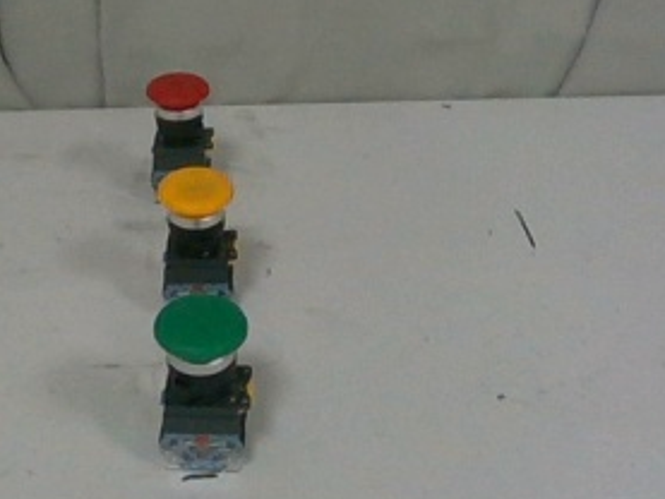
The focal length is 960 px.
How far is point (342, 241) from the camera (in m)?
0.562
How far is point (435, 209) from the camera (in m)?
0.586
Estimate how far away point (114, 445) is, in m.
0.433
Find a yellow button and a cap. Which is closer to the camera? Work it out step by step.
Yellow button: pixel (193, 193), depth: about 47.3 cm
Cap: pixel (198, 329), depth: about 38.7 cm
Compare the depths: 38.7 < 47.3
Answer: cap
